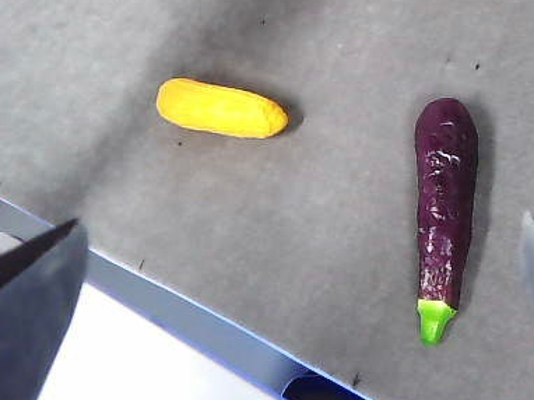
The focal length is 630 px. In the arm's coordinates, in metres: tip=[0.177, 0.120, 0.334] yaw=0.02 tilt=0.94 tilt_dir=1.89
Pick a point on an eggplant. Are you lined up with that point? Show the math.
Eggplant: at (446, 141)
Going straight down, the gripper lands at: (502, 387)
Gap right in the picture ~ -0.011 m
Gap up in the picture ~ 0.152 m
Picture right, in the arm's axes = (cos(yaw), sin(yaw)) = (cos(0.02), sin(0.02)) = (1.000, 0.020)
Picture up, in the arm's axes = (-sin(yaw), cos(yaw)) = (-0.020, 1.000)
Move = gap right * picture right + gap up * picture up = -0.011 * (1.000, 0.020) + 0.152 * (-0.020, 1.000) = (-0.014, 0.152) m
Goal = tip + move = (0.177, 0.120) + (-0.014, 0.152) = (0.163, 0.272) m
Length of the move = sqrt((-0.014)**2 + 0.152**2) = 0.153 m
Lined up (within 0.02 m)? 0.153 >= 0.02, so no
